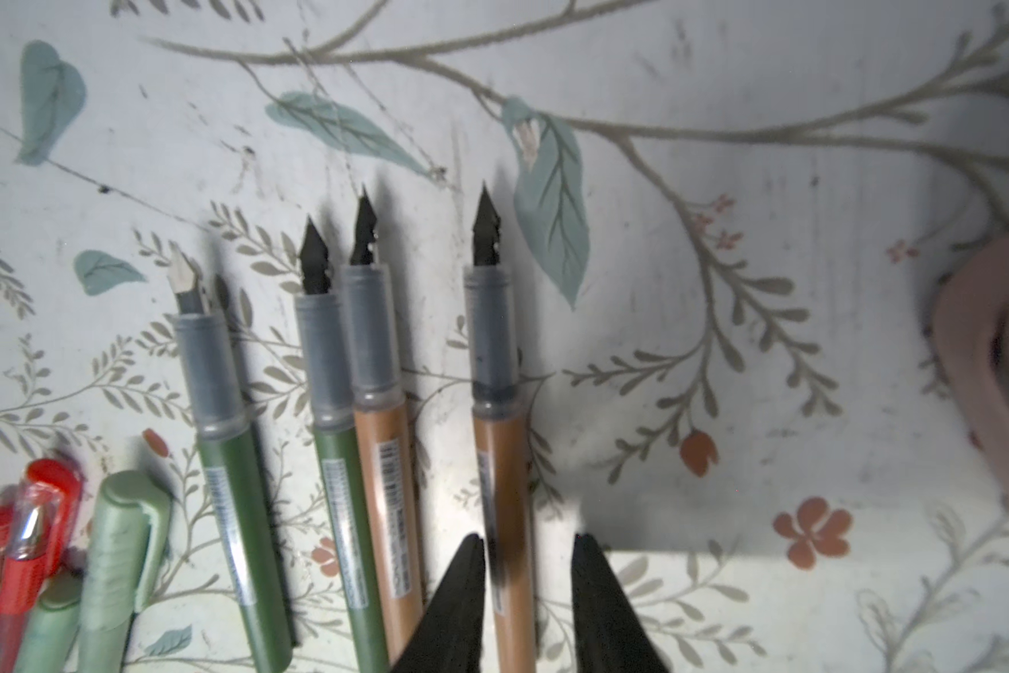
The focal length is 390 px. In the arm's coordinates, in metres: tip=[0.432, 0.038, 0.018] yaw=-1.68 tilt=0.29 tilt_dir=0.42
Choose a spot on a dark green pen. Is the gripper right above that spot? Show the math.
Dark green pen: at (223, 429)
Where the gripper would land: (536, 555)
Offset right in the image ≈ -0.081 m
Offset up in the image ≈ 0.027 m
Image right, in the arm's axes = (cos(yaw), sin(yaw)) = (cos(-1.68), sin(-1.68)) = (-0.109, -0.994)
Image up, in the arm's axes = (-sin(yaw), cos(yaw)) = (0.994, -0.109)
Move = offset right · image right + offset up · image up = -0.081 · (-0.109, -0.994) + 0.027 · (0.994, -0.109) = (0.036, 0.078) m
Goal = tip + move = (0.432, 0.038) + (0.036, 0.078) = (0.468, 0.116) m
Length of the move = √(0.036² + 0.078²) = 0.086 m
Lined up (within 0.02 m)? 0.086 ≥ 0.02, so no
